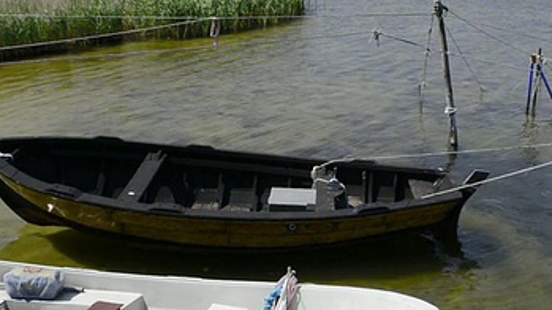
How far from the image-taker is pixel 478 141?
13936 mm

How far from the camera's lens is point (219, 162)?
33.1ft

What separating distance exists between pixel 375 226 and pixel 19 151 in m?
5.26

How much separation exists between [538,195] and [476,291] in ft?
11.5

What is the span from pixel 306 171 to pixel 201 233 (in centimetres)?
184

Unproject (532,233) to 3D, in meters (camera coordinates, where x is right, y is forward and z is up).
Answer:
(3.74, 9.90, -1.14)

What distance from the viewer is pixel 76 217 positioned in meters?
9.28

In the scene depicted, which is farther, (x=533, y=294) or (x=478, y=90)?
(x=478, y=90)

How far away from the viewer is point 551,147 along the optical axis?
13.4 m

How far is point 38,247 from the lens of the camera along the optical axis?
33.2ft

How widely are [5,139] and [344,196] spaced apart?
16.1 ft

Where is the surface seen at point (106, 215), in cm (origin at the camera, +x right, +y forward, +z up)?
(-215, 900, -77)

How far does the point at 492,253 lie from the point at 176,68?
13786 mm

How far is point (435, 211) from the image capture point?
8604 millimetres

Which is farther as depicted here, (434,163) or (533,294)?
(434,163)

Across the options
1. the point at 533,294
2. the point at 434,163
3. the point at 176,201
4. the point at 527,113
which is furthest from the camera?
the point at 527,113

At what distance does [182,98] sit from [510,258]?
34.4 feet

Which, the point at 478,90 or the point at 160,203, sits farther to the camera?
the point at 478,90

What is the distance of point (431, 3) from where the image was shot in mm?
35044

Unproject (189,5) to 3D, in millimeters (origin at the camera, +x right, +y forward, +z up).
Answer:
(-3171, 25323, 5489)

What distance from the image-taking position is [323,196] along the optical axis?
9097 mm

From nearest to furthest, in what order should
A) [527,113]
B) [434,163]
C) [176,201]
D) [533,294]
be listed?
[533,294], [176,201], [434,163], [527,113]

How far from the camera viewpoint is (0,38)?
68.6 feet
